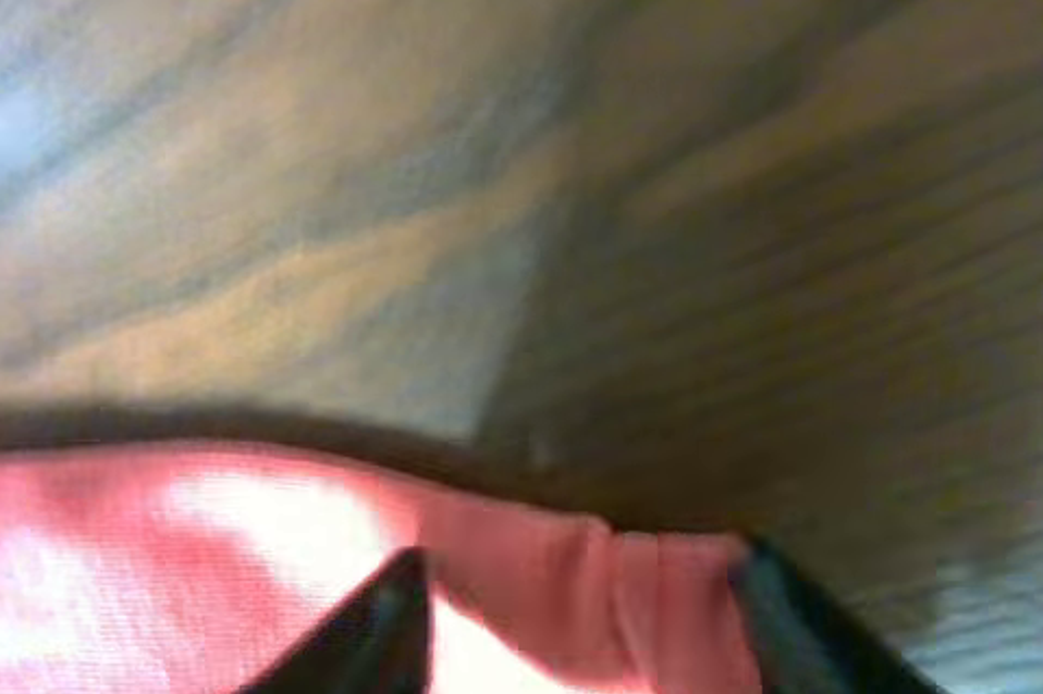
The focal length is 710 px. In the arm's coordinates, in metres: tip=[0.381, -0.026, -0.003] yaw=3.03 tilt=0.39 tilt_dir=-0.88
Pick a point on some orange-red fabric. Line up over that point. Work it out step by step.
Orange-red fabric: at (116, 575)
Going straight down, the gripper lands at: (584, 595)
Error right in the image ~ -0.084 m
Error up in the image ~ -0.009 m (as if seen from straight overhead; perspective puts the point's pixel above the landing spot)
Image right, in the arm's axes = (cos(yaw), sin(yaw)) = (cos(3.03), sin(3.03)) = (-0.994, 0.111)
Image up, in the arm's axes = (-sin(yaw), cos(yaw)) = (-0.111, -0.994)
Move = error right * image right + error up * image up = -0.084 * (-0.994, 0.111) + (-0.009) * (-0.111, -0.994) = (0.084, 0.000) m
New position = tip + move = (0.381, -0.026) + (0.084, 0.000) = (0.465, -0.026) m
Distance to move = sqrt(0.084**2 + 0.000**2) = 0.084 m
Lined up before the move (within 0.02 m)? 0.084 >= 0.02, so no
